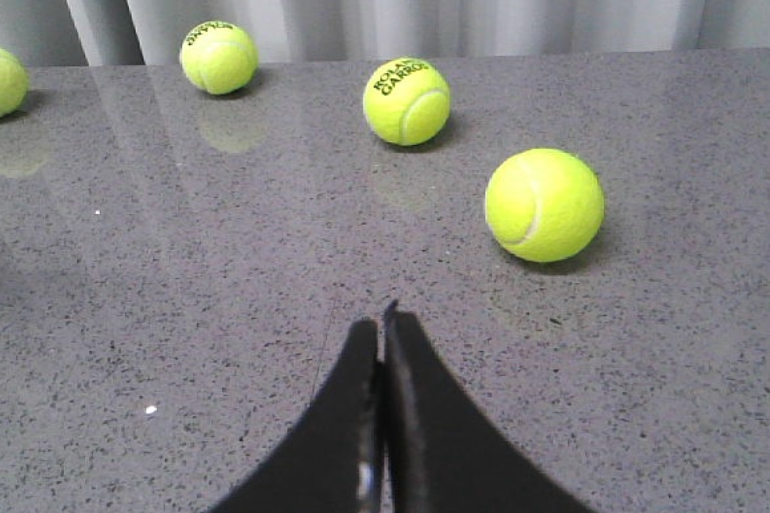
Looking at the tennis ball located at (544, 201), how wide is it? Roughly is fine.

approx. 7 cm

How far is the tennis ball located at (544, 201) from where the picture was taken? Roughly is fine.

approx. 36 cm

